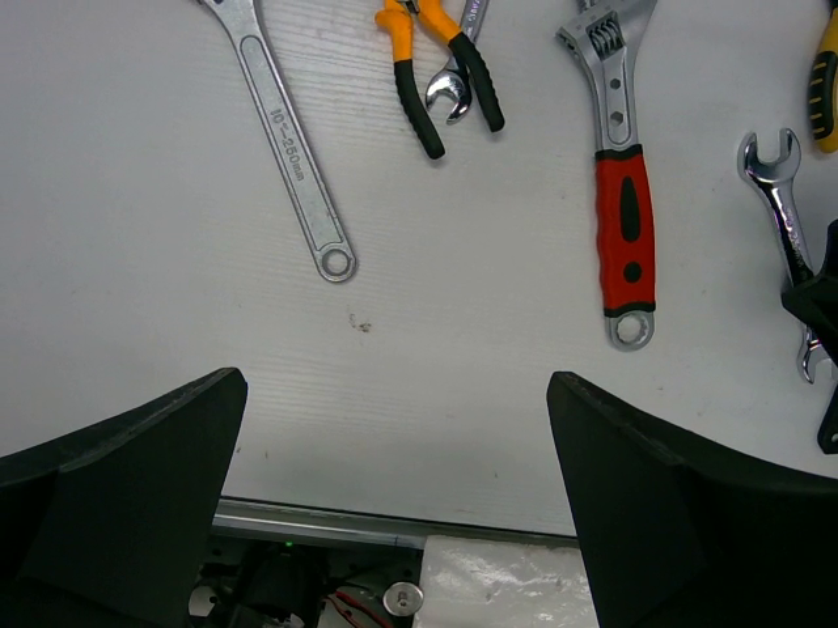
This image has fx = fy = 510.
[request] If this image is rotated 90 degrees clockwise, would the red-handled adjustable wrench seen at (604,38) end up above or below the gripper?
[reply] below
[request] Suppose the small silver wrench seen at (449,84) is centered in the frame; which way should the camera turn to center the red-handled adjustable wrench seen at (604,38) instead, right or left?
[reply] right
